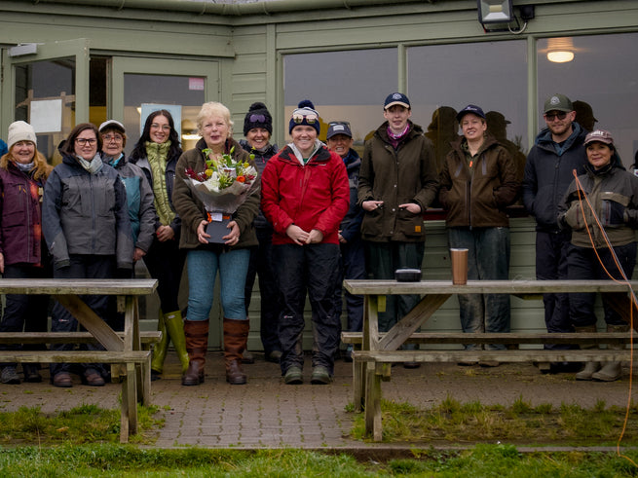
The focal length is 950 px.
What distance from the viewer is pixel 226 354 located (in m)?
7.12

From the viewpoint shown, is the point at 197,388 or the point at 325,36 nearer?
the point at 197,388

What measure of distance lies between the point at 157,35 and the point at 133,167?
6.61 feet

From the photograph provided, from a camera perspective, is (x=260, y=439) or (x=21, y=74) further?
(x=21, y=74)

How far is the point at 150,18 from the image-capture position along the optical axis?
29.1 feet

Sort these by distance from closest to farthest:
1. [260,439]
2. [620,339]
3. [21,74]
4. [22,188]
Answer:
[260,439] < [620,339] < [22,188] < [21,74]

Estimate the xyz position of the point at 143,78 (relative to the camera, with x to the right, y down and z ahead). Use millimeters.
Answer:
(-1641, -1506, 8862)

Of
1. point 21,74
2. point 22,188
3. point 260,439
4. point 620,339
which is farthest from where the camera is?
point 21,74

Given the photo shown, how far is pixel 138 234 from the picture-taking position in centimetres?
736

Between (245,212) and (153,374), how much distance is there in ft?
5.06

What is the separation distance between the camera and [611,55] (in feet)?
27.9

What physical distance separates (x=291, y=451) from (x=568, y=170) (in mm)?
3988

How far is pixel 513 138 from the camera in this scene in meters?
8.58

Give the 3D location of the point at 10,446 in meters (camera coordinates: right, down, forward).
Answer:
(-1.58, 1.06, 4.80)

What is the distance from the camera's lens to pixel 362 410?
5.93 m

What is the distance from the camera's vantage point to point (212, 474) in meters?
4.24

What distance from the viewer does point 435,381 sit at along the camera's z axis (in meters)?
7.31

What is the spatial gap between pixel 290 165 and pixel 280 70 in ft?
7.72

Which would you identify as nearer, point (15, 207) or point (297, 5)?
point (15, 207)

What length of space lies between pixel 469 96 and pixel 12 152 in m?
4.05

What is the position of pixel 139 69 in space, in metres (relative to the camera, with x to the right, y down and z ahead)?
(-1.67, -1.58, 8.82)

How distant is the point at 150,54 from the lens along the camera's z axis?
888cm

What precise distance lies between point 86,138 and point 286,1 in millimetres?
2828
